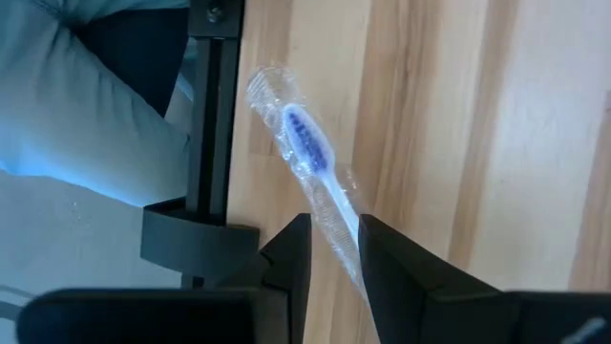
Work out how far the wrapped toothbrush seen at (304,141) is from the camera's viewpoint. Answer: 5.0 in
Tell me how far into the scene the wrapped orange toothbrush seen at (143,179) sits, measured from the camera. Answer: No wrapped orange toothbrush visible
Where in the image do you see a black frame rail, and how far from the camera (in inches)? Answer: (213,124), 5.6 in
